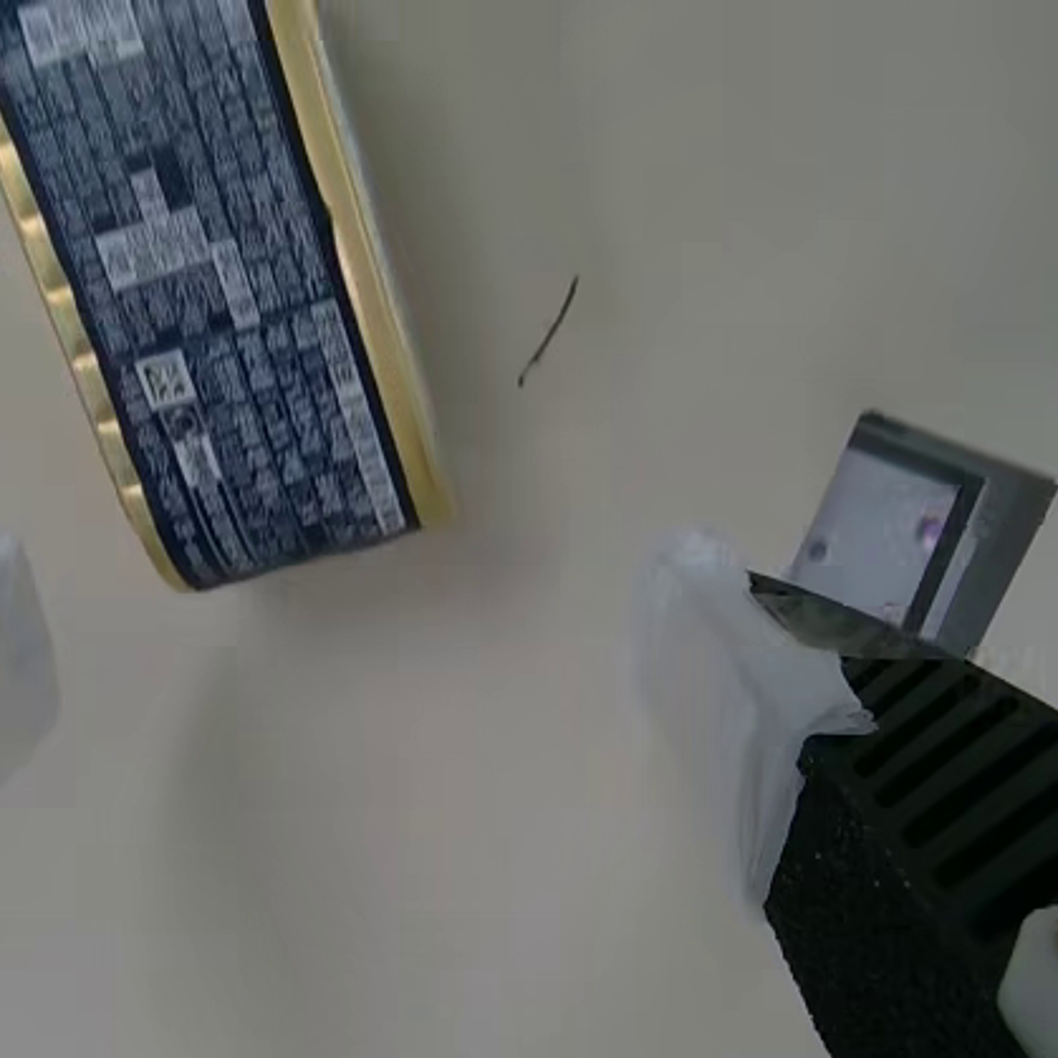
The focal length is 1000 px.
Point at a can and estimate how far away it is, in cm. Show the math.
Position in the image: (208, 281)
Edge pixels: (46, 306), (369, 213)
Size in the image = √((369 - 46)² + (306 - 213)²) = 336 px
Physical size ≈ 4.8 cm
Depth = focal length · physical size / size in the image = 1000 · 4.8 / 336 = 14.3 cm
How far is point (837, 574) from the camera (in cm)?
21.2
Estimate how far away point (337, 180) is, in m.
0.136
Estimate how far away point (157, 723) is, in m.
0.209
